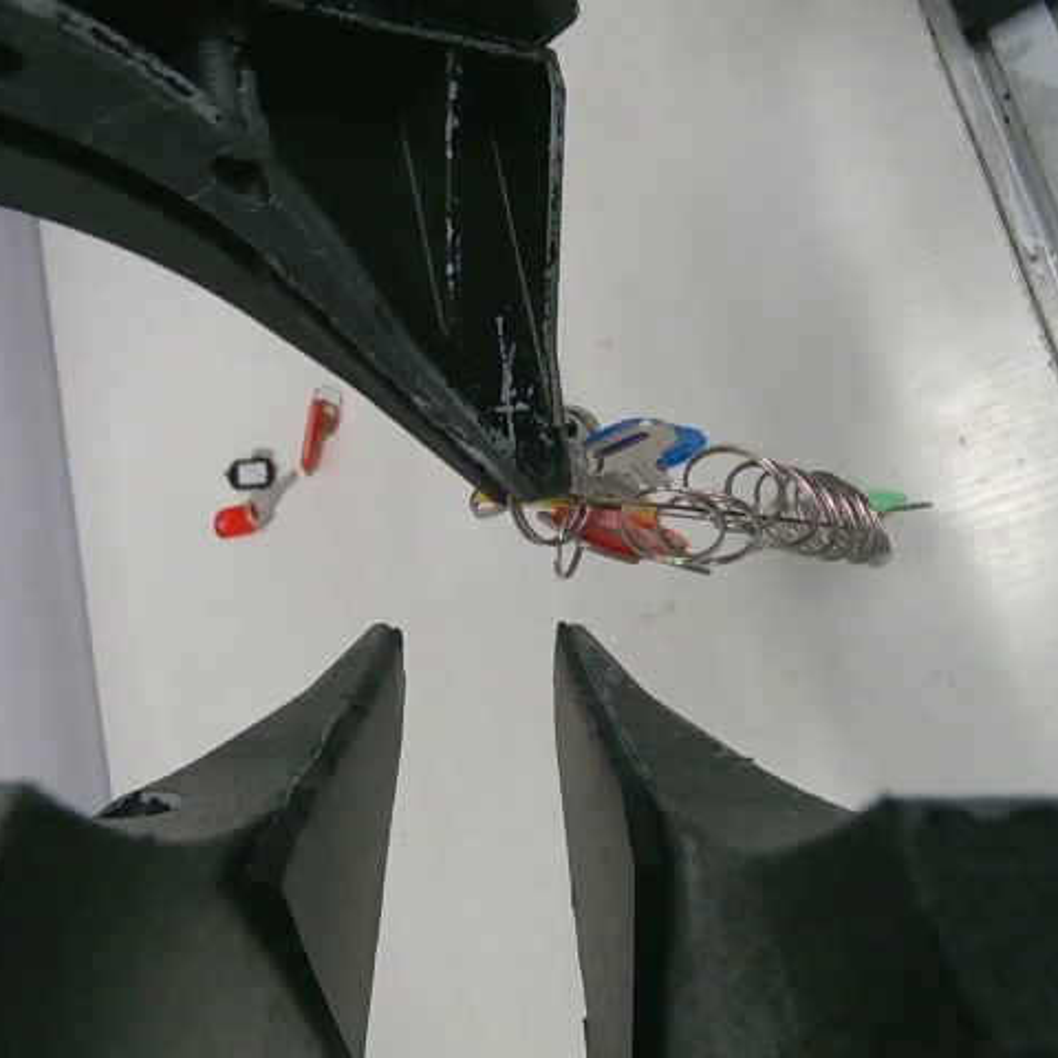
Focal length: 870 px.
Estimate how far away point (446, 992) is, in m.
0.505
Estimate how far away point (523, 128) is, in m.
0.159
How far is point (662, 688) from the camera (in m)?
0.438
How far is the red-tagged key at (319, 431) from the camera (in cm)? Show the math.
Real span: about 5.8 cm
Opposite edges: (310, 473), (330, 389)
Span in pixels = sqrt((330 - 310)^2 + (473 - 389)^2) = 86 px
Depth = focal length * real span / span in pixels = 870 * 5.8 / 86 = 58.7 cm
